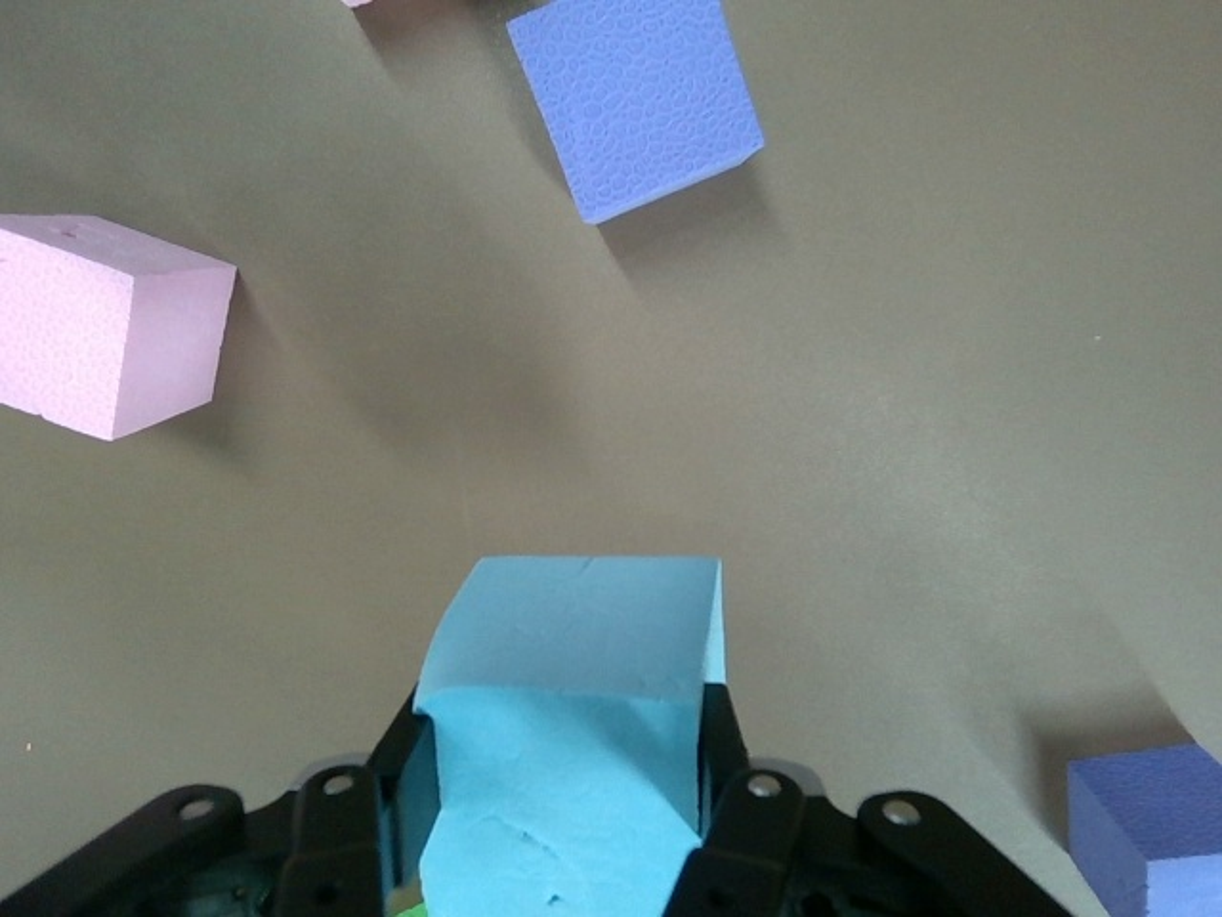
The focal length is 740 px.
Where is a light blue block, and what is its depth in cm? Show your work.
Location: (566, 673)
Edge pixels: (438, 737), (697, 737)
Size in pixels = 697 - 438 = 259 px
Real size ≈ 4.9 cm
Distance from the camera = focal length · real size / size in pixels = 740 · 4.9 / 259 = 14.0 cm
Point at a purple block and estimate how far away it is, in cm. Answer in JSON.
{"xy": [1142, 807], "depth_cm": 32.0}
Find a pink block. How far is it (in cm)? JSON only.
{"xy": [111, 314], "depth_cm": 24.3}
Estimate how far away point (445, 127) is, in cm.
27.9
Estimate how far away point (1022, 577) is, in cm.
32.5
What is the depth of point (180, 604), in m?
0.346
